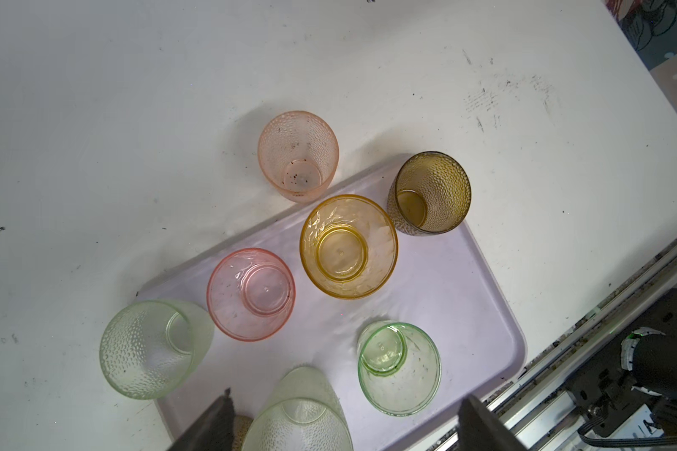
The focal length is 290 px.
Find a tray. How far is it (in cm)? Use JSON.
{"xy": [440, 292], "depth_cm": 33.6}
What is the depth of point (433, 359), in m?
0.26
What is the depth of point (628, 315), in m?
0.35
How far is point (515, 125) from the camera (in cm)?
36.8
